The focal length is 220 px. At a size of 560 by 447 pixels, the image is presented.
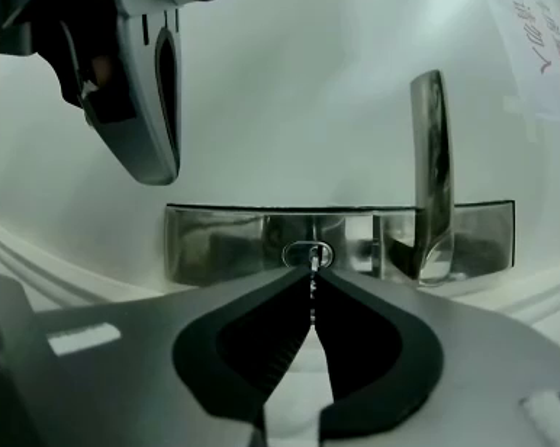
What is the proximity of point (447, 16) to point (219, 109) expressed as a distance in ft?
0.914

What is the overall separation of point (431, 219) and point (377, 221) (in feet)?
0.180

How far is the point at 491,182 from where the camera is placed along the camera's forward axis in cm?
15.1

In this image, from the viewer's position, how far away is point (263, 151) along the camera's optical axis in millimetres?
181

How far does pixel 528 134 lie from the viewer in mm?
132

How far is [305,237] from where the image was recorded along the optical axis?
17.5 cm

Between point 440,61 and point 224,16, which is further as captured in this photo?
point 224,16

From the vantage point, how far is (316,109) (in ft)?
0.554

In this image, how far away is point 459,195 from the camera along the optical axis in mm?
159

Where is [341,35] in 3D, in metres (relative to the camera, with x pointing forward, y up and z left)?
(0.153, 0.178, -0.053)

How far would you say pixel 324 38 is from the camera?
6.17 inches

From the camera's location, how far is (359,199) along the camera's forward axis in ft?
0.570

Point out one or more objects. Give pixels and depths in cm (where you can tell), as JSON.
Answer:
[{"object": "polished metal lock plate", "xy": [225, 241], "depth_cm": 18.8}, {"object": "printed notice", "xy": [546, 63]}, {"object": "lock cylinder", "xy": [308, 256], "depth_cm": 17.4}]

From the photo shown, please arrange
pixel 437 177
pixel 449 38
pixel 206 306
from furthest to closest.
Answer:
pixel 449 38
pixel 437 177
pixel 206 306

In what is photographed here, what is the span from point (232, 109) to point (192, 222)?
0.347 feet

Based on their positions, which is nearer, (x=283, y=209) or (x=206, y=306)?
(x=206, y=306)

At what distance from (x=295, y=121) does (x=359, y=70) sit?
3.11 inches

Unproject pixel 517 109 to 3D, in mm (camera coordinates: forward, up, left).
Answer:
(131, 108, -259)
